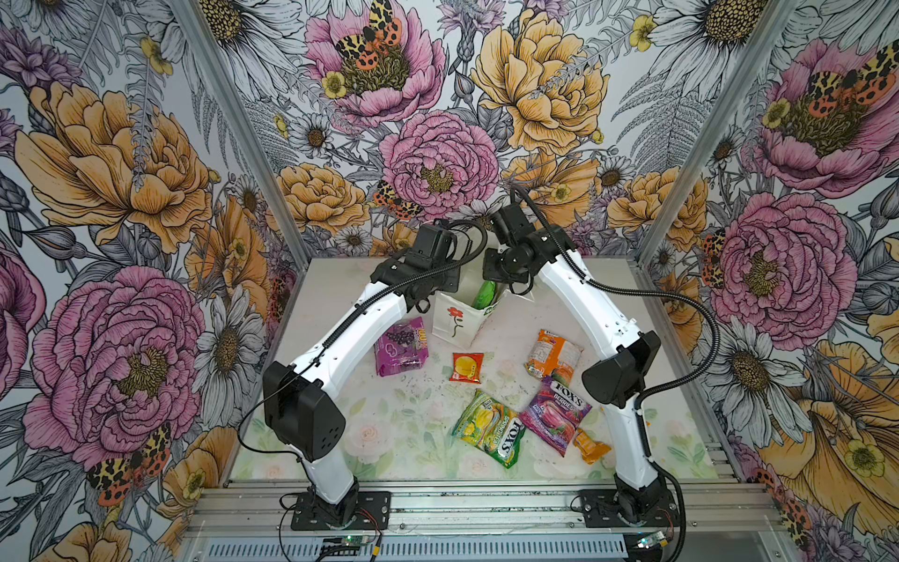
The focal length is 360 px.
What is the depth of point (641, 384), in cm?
59.8
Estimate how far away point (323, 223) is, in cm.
114.9
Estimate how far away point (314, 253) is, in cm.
124.3
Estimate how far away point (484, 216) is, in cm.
114.1
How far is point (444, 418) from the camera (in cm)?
88.4
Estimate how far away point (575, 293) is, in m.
0.568
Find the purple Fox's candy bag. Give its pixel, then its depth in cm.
(554, 415), 85.9 cm
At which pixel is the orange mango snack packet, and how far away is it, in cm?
(552, 355), 95.3 cm
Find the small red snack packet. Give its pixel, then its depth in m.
(467, 367), 0.946 m
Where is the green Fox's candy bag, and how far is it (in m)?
(485, 423), 0.846 m
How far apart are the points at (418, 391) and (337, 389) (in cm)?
47.6
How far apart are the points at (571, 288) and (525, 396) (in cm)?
44.7
